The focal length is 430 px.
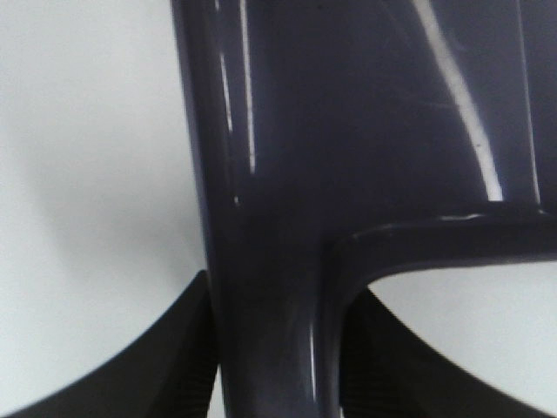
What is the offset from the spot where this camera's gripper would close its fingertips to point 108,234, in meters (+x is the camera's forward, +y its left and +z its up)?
(0.009, 0.051, 0.018)

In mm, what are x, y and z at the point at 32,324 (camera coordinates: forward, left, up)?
(142, 80, -44)

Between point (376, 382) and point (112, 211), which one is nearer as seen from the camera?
point (376, 382)

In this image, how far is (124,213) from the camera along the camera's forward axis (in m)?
0.128

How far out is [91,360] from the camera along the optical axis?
5.71 inches

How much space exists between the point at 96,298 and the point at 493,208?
0.119 m

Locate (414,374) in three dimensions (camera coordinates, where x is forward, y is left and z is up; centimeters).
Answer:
(7.2, -2.3, -3.1)

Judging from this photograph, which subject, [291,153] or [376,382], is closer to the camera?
[376,382]

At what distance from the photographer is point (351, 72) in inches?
3.90

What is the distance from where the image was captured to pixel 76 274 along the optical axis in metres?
0.135

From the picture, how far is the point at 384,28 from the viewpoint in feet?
0.316

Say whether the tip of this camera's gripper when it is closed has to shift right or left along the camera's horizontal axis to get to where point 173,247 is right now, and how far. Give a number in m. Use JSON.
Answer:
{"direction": "left", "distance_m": 0.031}

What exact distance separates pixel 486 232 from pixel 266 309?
5.9cm

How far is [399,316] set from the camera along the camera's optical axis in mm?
132

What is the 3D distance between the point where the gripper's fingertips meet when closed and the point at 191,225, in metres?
0.034

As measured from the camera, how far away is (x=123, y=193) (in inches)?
4.95

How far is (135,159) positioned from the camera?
0.122 m

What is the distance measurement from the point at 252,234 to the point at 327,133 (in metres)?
0.031

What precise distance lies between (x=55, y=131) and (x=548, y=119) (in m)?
0.127

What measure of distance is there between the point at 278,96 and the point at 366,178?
29mm

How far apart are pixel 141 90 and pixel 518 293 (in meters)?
0.122

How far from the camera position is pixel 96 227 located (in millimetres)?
130

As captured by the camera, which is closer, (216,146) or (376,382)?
(376,382)

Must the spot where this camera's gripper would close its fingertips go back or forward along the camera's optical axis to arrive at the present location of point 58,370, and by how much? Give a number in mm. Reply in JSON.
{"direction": "forward", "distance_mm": 27}

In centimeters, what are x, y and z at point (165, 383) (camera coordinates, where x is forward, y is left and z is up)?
(6.8, 1.7, -3.0)
